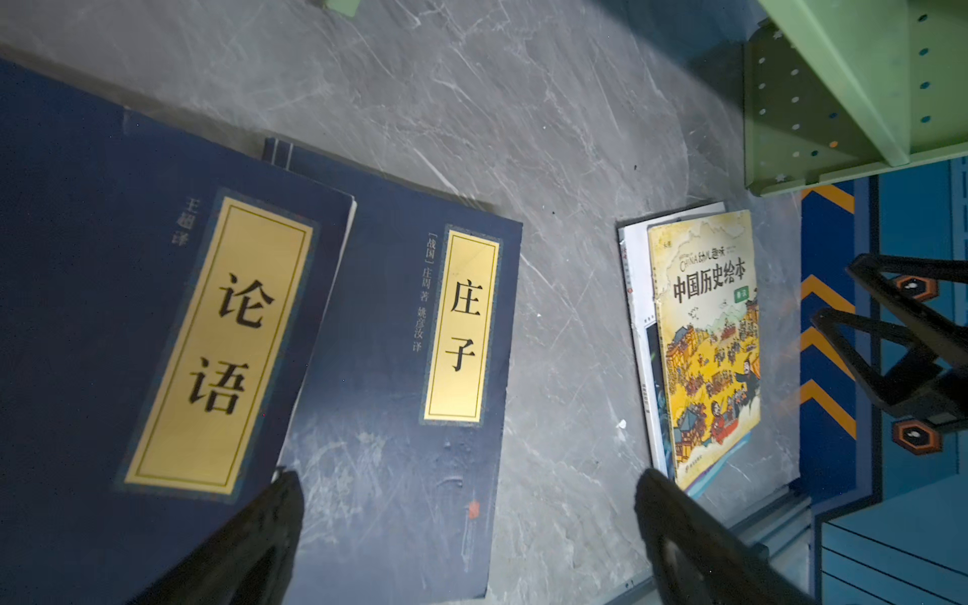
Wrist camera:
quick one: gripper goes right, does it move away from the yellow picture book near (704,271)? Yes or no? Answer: No
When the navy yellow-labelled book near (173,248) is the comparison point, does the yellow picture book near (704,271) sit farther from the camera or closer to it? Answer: Farther
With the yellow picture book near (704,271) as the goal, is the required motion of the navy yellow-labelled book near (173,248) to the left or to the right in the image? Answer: Right
